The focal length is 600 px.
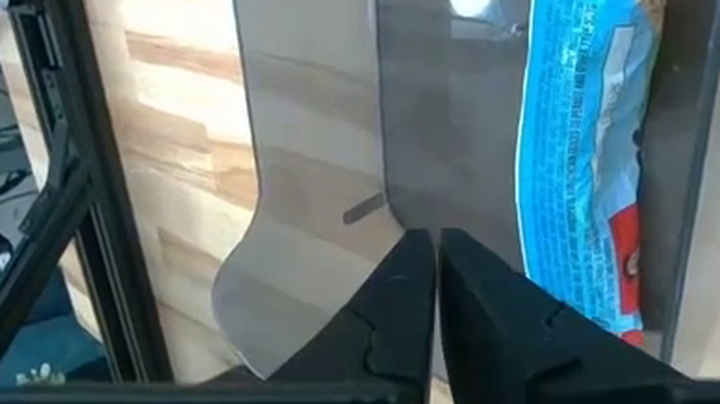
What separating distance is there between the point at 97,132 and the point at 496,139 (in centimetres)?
29.5

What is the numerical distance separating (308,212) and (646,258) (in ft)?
0.36

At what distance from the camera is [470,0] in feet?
0.60

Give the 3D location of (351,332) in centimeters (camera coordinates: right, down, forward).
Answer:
(-0.1, 1.5, 7.0)

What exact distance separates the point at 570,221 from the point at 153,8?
24.9cm

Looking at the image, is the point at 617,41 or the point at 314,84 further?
the point at 314,84

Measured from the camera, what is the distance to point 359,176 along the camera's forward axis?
0.749 feet

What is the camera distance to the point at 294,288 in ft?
0.68

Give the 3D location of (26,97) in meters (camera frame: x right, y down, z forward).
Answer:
(-0.266, -0.085, 0.492)

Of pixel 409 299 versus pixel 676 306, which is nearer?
pixel 409 299

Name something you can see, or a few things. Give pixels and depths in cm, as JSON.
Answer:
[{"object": "blue granola bar", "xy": [587, 106], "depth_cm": 13.8}]

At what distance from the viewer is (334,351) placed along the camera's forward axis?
0.07 metres

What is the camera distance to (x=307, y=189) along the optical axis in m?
0.21

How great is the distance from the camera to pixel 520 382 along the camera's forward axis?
6.5cm

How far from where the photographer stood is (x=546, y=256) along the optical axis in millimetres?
169

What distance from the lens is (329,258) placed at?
0.711ft

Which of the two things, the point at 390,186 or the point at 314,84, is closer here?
the point at 314,84

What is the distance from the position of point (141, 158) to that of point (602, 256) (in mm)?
306
